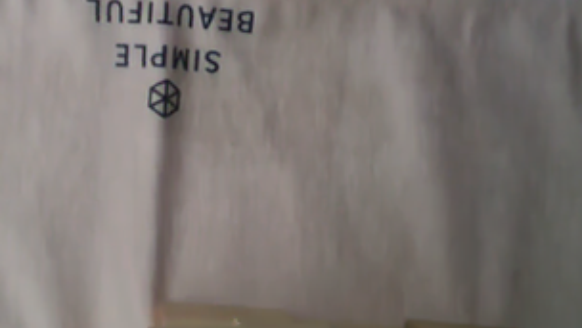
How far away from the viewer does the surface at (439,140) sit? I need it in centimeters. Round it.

Approximately 44 centimeters

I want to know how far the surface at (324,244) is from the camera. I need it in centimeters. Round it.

Approximately 43 centimeters

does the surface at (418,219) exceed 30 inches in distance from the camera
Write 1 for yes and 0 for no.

0

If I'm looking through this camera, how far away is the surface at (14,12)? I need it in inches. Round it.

Approximately 16 inches

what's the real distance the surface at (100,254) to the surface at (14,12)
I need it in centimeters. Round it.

Approximately 13 centimeters

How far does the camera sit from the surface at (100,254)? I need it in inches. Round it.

Approximately 17 inches

